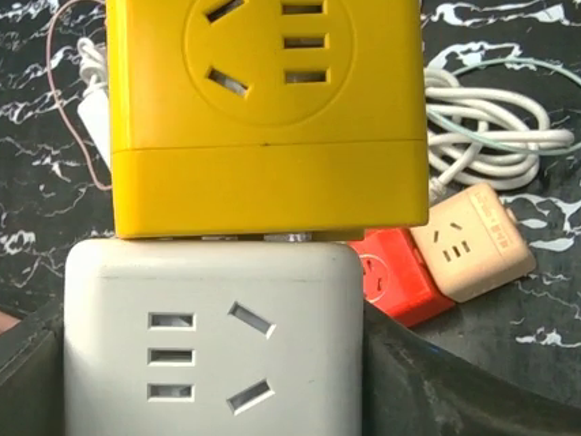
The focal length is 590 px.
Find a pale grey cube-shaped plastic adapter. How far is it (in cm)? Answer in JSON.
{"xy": [214, 324], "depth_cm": 10.5}
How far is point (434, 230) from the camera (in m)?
0.38
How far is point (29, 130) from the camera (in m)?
0.67
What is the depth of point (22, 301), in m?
0.60
